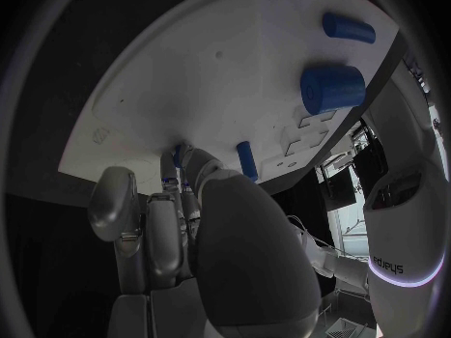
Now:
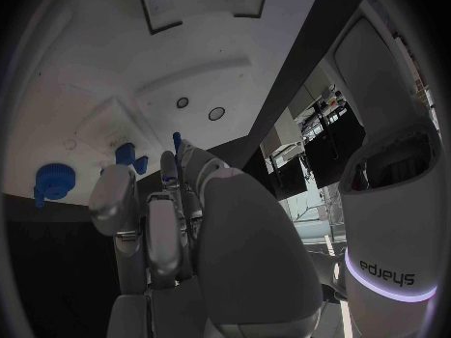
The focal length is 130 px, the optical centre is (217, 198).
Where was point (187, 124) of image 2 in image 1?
[277, 168]
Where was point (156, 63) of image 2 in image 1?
[275, 152]
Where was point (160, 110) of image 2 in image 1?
[269, 166]
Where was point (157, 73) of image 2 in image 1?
[274, 155]
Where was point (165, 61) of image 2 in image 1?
[278, 151]
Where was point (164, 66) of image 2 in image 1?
[277, 153]
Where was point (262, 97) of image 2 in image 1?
[315, 151]
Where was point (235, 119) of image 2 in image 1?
[299, 162]
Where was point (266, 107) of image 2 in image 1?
[317, 153]
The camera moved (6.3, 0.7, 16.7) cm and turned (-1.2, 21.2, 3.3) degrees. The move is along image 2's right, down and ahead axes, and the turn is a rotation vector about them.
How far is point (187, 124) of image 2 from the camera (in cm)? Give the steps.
Same point in image 1: (277, 168)
Lens distortion: too large to triangulate
Depth ~ 15.2 cm
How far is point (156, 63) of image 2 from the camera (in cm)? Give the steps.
Same point in image 1: (275, 152)
Lens distortion: too large to triangulate
Depth ~ 7.2 cm
